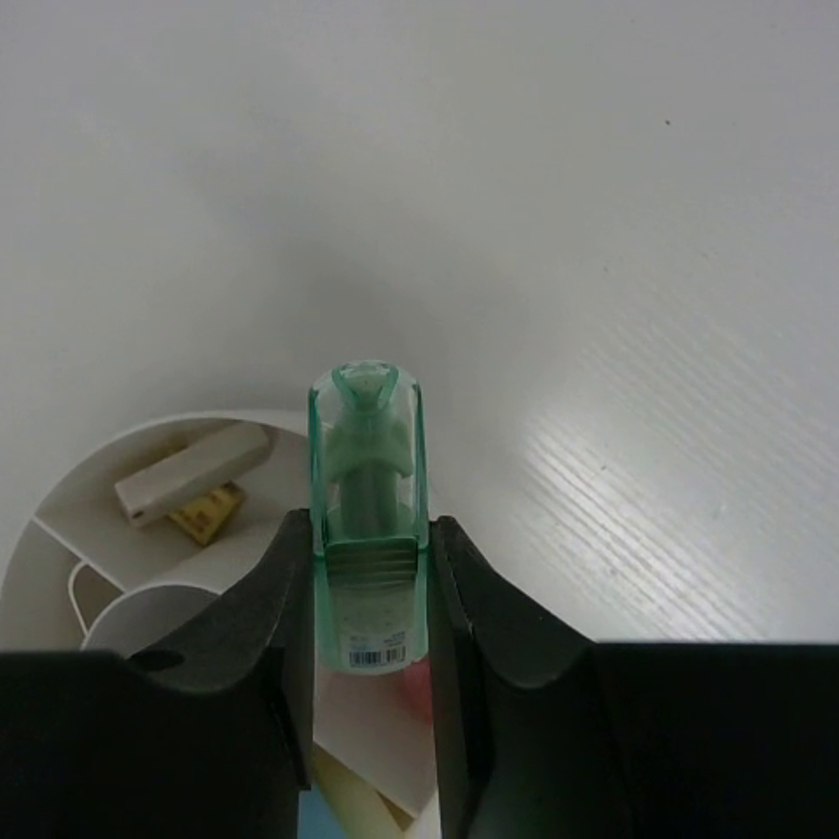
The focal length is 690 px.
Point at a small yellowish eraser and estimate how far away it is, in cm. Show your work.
Pixel: (203, 516)
Endpoints: (188, 531), (230, 483)
Size in pixels = √((230 − 188)² + (531 − 483)²) = 64 px
Physical size ≈ 2.3 cm
Distance from the camera = focal length × physical size / size in pixels = 690 × 2.3 / 64 = 24.8 cm
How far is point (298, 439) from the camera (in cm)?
26.1
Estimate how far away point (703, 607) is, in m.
0.269
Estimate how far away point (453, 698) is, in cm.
9.4
